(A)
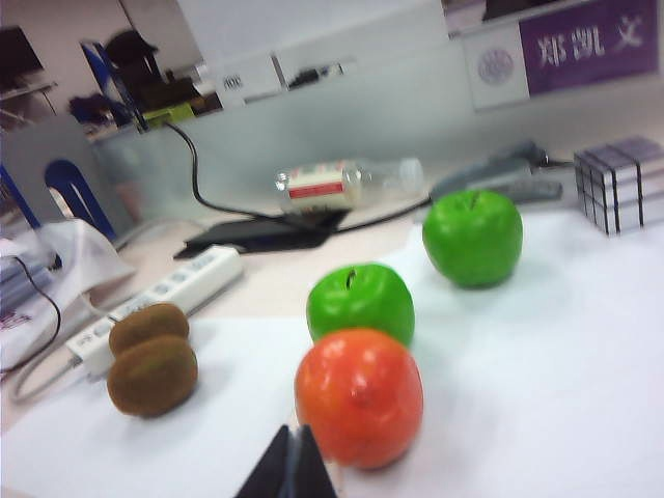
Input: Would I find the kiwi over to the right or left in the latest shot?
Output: left
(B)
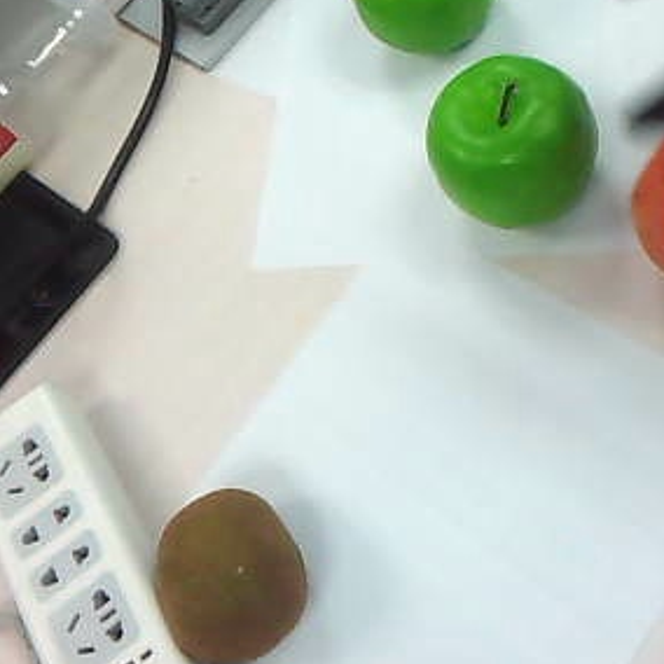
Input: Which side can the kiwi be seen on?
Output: left
